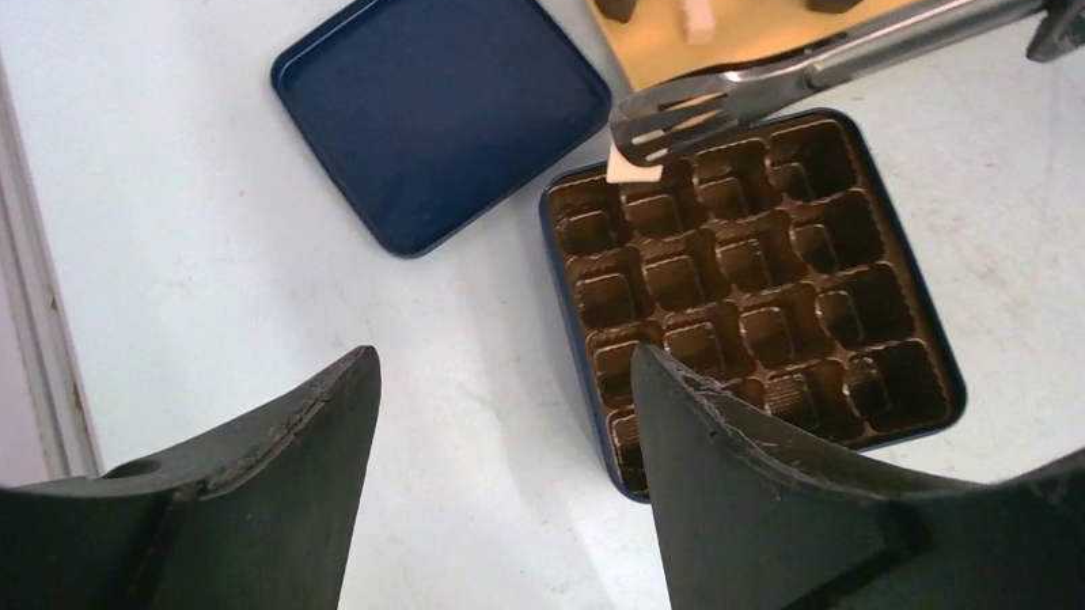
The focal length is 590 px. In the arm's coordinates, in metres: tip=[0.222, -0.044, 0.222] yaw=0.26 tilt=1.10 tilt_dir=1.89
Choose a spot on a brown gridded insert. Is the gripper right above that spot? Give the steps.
Brown gridded insert: pixel (735, 264)
Where the gripper would land: (544, 389)
Offset right in the image ≈ 0.119 m
Offset up in the image ≈ 0.075 m
Image right, in the arm's axes = (cos(yaw), sin(yaw)) = (cos(0.26), sin(0.26)) = (0.966, 0.257)
Image up, in the arm's axes = (-sin(yaw), cos(yaw)) = (-0.257, 0.966)
Move = offset right × image right + offset up × image up = 0.119 × (0.966, 0.257) + 0.075 × (-0.257, 0.966) = (0.096, 0.103) m
Target = tip + move = (0.222, -0.044) + (0.096, 0.103) = (0.318, 0.059) m
Distance to move = √(0.096² + 0.103²) = 0.141 m
Lined up (within 0.02 m)? 0.141 ≥ 0.02, so no
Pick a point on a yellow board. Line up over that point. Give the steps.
Yellow board: pixel (766, 25)
Where the gripper would land: (544, 389)
Offset right in the image ≈ 0.156 m
Offset up in the image ≈ 0.245 m
Image right, in the arm's axes = (cos(yaw), sin(yaw)) = (cos(0.26), sin(0.26)) = (0.966, 0.257)
Image up, in the arm's axes = (-sin(yaw), cos(yaw)) = (-0.257, 0.966)
Move = offset right × image right + offset up × image up = 0.156 × (0.966, 0.257) + 0.245 × (-0.257, 0.966) = (0.088, 0.277) m
Target = tip + move = (0.222, -0.044) + (0.088, 0.277) = (0.310, 0.233) m
Distance to move = √(0.088² + 0.277²) = 0.291 m
Already lined up (within 0.02 m)? 0.291 ≥ 0.02, so no
